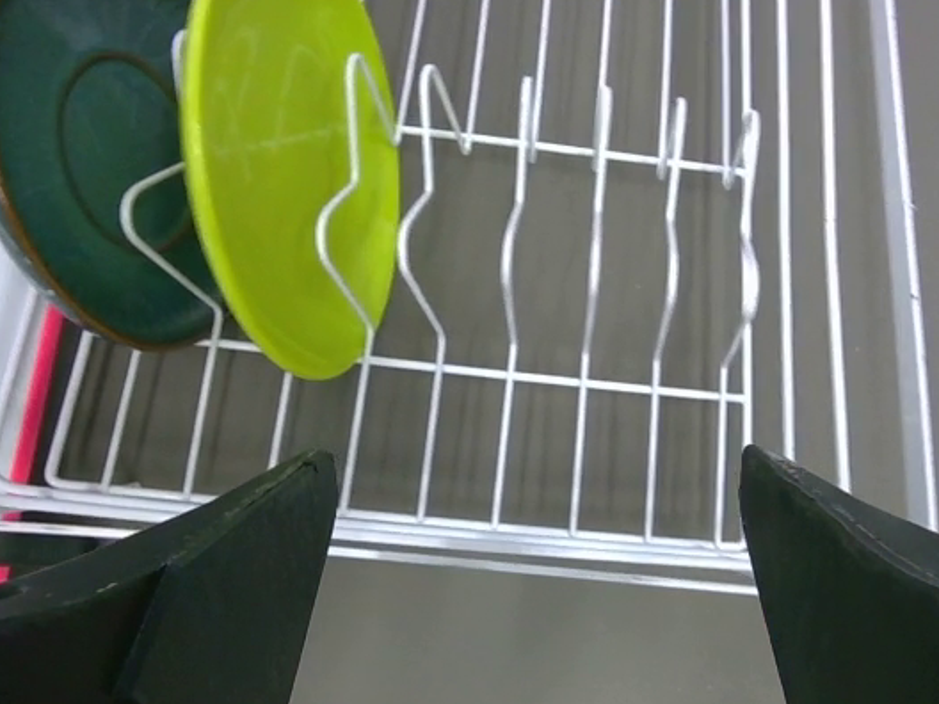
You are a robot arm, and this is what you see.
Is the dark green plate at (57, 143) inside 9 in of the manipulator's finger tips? Yes.
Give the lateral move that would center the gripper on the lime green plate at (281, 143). Left 3.3 in.
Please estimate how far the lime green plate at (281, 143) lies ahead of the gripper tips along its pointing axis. 4.8 in.
